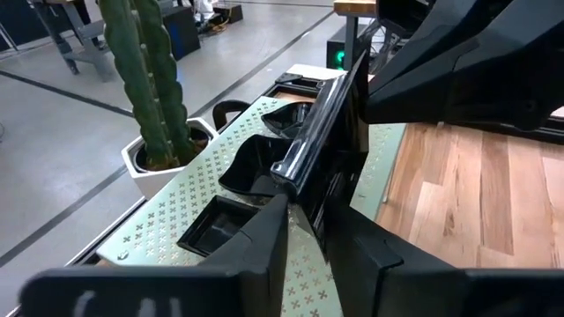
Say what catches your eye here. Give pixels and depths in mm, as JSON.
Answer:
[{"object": "plate", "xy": [319, 124], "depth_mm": 105}]

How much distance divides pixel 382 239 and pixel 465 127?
666mm

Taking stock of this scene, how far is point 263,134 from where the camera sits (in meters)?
0.400

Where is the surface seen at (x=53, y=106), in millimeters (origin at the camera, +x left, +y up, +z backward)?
(2209, 520, -2708)

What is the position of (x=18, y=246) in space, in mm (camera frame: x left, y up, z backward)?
(1399, -449, -1495)

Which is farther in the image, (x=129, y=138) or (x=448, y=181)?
(x=129, y=138)

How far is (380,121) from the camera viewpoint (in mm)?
124

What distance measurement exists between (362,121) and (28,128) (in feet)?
10.581

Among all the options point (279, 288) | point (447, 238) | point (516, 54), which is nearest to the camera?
point (279, 288)

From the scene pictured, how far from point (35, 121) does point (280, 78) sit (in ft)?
9.083

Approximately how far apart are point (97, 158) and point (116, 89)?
1.180 m

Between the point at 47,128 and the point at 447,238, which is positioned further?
the point at 47,128

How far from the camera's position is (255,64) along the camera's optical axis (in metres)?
3.122

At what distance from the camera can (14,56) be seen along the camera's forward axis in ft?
13.102

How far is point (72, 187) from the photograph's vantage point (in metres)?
1.814

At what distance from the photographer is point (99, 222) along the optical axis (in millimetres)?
1569

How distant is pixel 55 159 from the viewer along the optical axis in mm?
2060

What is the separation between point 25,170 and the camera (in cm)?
198.7
